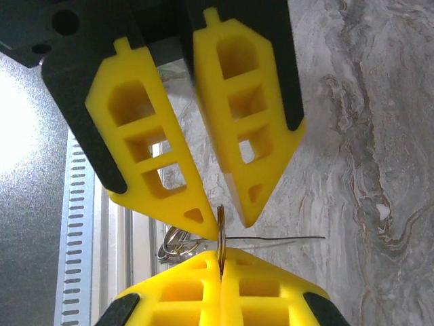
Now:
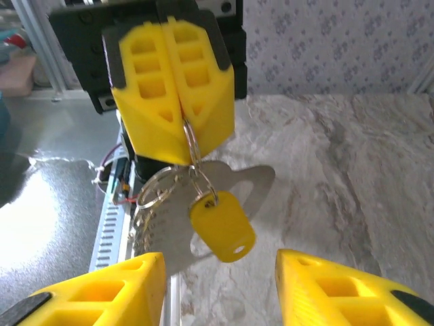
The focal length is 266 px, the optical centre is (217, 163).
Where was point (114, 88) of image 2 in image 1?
moved
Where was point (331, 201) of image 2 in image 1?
[336, 98]
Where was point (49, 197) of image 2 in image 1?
[2, 101]
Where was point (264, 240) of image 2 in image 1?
hidden
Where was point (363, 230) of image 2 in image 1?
[368, 131]
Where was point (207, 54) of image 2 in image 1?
moved
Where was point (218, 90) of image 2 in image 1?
moved
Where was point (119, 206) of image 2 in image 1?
hidden
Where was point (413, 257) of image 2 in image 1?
[416, 159]
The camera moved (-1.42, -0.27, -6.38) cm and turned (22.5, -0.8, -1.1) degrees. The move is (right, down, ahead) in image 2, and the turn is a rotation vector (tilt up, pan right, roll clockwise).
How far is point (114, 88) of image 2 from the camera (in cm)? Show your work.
Same point in image 1: it moved, so can't triangulate
Depth by eye ≈ 10.3 cm
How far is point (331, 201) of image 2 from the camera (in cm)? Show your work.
Same point in image 1: (336, 98)
Lens distortion: small
With the camera's turn undone = (336, 98) rotated by (-22.5, 0.8, 1.1) degrees = (339, 206)
Shift in x = 339 − 331 = 8 px, too small to triangulate
Depth by eye ≈ 48.2 cm
